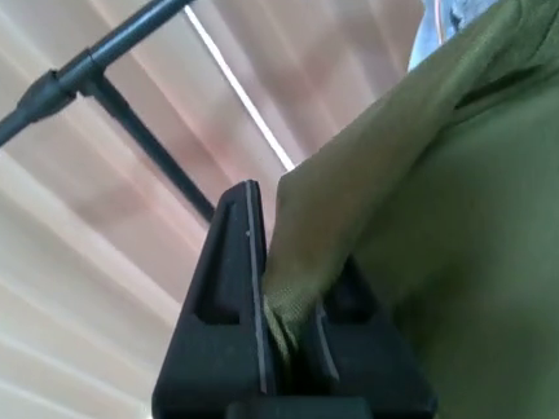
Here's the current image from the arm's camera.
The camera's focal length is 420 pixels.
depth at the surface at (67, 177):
27.2 inches
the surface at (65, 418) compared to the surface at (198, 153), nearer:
the surface at (198, 153)
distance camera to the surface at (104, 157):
26.5 inches
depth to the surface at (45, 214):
28.3 inches
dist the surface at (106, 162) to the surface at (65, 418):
32.8 inches
